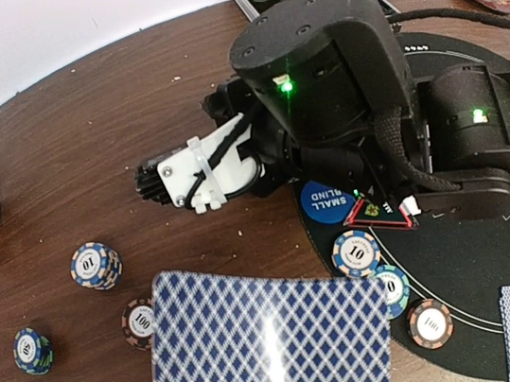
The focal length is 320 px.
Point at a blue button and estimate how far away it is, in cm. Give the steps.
Location: (326, 204)
Opposite edges: (301, 196), (348, 212)
Apparent size = √((348 − 301)² + (212 − 196)²) = 50 px
Actual size ≈ 4.5 cm
Distance = focal length × actual size / apparent size = 320 × 4.5 / 50 = 28.8 cm
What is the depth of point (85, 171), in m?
0.31
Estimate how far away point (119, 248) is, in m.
0.28
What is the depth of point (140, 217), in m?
0.29
